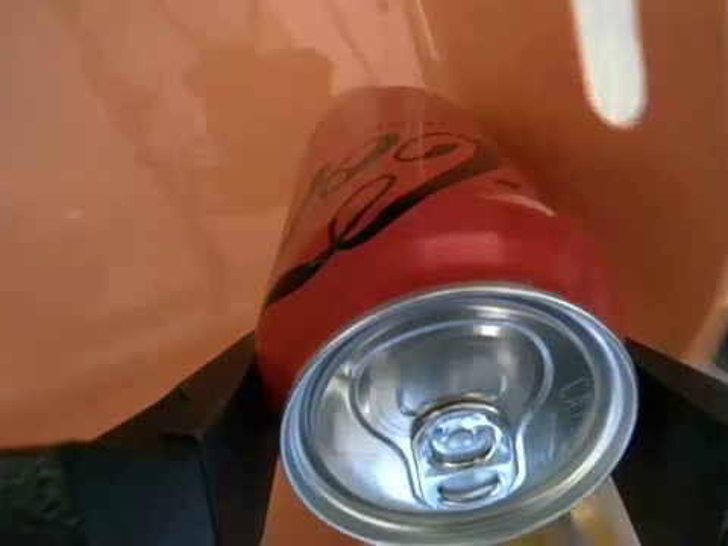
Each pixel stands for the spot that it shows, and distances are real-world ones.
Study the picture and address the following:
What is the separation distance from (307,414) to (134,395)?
17.9 centimetres

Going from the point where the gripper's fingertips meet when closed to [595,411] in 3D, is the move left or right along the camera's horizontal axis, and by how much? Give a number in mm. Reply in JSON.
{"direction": "right", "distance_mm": 18}

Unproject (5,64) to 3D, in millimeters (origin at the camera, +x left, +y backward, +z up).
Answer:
(124, -179, 72)

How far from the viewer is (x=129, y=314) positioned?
215 mm

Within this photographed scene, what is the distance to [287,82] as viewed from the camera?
0.192 metres

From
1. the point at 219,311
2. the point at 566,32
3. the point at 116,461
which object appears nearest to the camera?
the point at 116,461

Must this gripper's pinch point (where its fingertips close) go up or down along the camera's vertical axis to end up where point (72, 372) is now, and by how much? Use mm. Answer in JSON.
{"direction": "down", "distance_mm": 24}

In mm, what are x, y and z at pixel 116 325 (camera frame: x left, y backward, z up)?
(104, -215, -22)

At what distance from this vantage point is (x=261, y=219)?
208 mm

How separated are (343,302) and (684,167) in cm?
8.9

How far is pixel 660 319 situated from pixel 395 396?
84 mm

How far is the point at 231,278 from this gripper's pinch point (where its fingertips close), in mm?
131

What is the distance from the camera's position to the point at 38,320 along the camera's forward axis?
0.210 m

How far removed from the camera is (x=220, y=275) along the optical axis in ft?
0.702

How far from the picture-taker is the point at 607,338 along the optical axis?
0.234 feet

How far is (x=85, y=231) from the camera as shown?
0.660 ft

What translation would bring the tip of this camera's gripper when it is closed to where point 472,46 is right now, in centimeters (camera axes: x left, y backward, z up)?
(-2.0, -6.5, 10.0)

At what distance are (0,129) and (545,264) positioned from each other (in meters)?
0.201

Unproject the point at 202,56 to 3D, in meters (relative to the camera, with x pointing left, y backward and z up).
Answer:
(0.059, -0.186, 0.080)

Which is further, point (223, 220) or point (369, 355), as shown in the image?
point (223, 220)

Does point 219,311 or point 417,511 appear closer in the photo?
point 417,511

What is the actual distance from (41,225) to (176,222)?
0.049 m

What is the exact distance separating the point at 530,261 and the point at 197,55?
0.164 metres

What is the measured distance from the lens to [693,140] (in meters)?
0.103

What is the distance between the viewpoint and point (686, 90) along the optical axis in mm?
100

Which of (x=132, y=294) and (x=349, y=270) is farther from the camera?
(x=132, y=294)

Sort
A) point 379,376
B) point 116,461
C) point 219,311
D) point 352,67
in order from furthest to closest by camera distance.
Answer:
point 219,311, point 352,67, point 379,376, point 116,461
